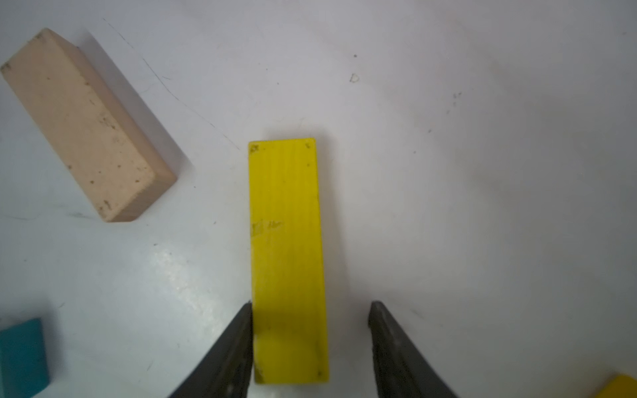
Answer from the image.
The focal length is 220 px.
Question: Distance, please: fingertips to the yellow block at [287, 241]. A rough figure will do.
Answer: 35 mm

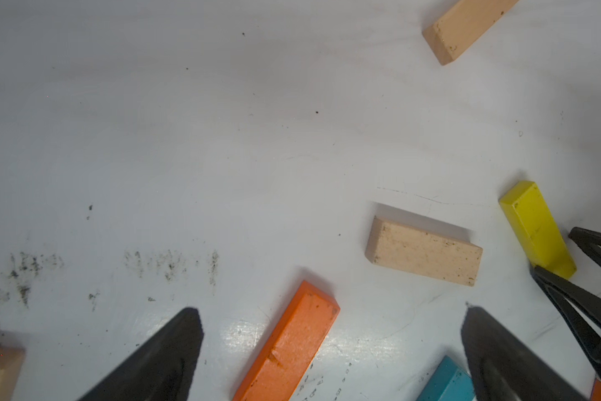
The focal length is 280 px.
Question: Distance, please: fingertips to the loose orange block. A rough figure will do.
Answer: 110 mm

